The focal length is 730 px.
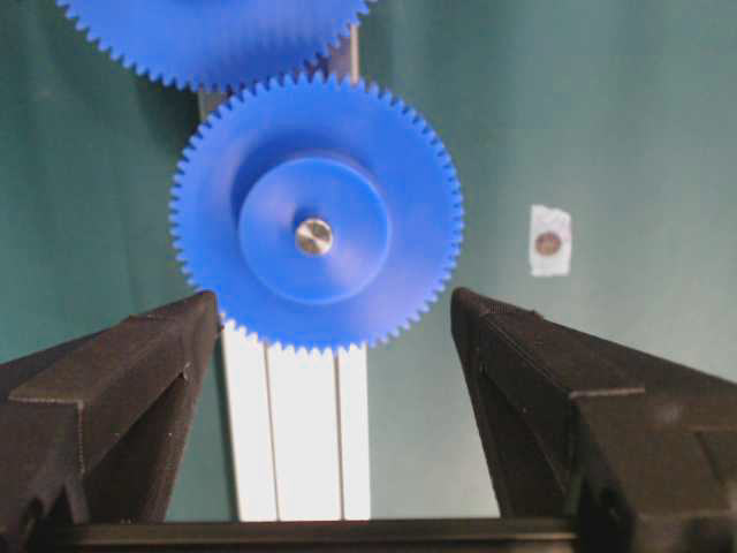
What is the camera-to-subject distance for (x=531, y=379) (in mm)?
110

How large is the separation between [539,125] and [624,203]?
52mm

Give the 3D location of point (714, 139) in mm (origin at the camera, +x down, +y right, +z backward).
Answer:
(-56, 152, -308)

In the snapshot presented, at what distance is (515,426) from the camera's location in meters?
0.134

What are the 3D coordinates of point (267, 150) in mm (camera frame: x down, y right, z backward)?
(-33, -24, -198)

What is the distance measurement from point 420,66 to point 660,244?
133 millimetres

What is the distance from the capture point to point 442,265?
0.208m

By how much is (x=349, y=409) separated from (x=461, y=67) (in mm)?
156

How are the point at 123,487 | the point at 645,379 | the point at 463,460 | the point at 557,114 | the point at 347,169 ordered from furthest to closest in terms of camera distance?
1. the point at 463,460
2. the point at 557,114
3. the point at 347,169
4. the point at 123,487
5. the point at 645,379

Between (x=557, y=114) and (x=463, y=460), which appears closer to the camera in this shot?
(x=557, y=114)

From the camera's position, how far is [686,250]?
32.6 cm

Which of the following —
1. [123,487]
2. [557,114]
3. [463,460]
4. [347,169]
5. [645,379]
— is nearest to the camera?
[645,379]

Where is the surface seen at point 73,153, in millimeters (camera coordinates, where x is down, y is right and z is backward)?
(-51, -121, -314)

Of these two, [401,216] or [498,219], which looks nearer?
[401,216]

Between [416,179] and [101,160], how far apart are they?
17.2 centimetres

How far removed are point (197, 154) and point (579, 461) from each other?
140 mm

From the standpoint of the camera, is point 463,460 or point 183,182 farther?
point 463,460

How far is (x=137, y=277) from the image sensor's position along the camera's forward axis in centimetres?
33.3

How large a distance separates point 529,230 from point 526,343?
0.215 meters

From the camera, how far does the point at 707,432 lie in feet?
0.290

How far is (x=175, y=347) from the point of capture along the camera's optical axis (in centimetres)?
14.5

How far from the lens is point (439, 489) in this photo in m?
0.370

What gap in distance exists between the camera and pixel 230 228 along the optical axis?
0.204m
